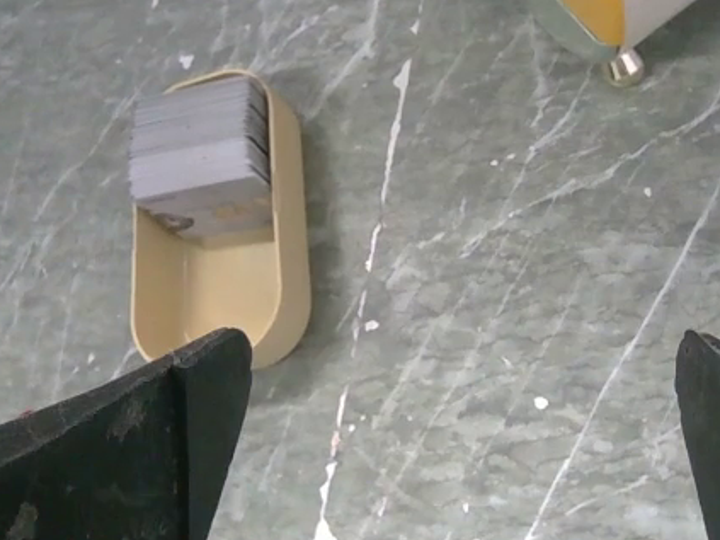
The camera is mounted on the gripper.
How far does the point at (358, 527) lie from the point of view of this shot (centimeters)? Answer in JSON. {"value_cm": 41.9}
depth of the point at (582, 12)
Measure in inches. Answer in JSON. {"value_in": 12.8}
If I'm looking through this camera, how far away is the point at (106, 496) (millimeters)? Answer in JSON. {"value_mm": 103}
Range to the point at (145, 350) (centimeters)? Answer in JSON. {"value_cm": 46.2}
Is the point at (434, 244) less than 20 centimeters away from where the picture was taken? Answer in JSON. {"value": false}
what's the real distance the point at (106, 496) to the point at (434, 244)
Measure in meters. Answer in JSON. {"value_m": 0.352}
